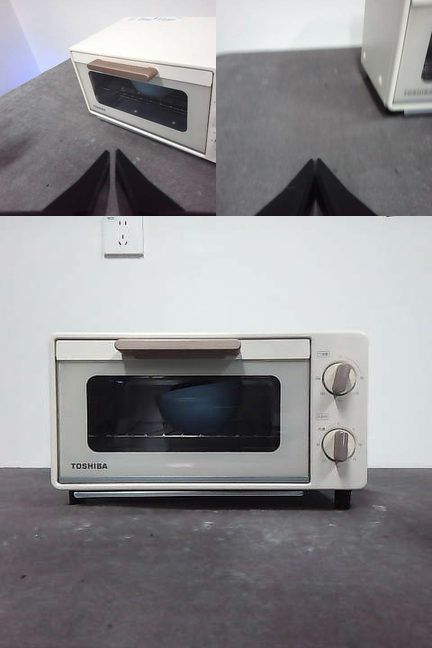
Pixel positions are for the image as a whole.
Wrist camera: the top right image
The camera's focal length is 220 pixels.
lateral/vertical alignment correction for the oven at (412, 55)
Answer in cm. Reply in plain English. That's 12.6 cm to the right and 4.1 cm up.
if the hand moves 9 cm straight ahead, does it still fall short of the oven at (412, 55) Yes
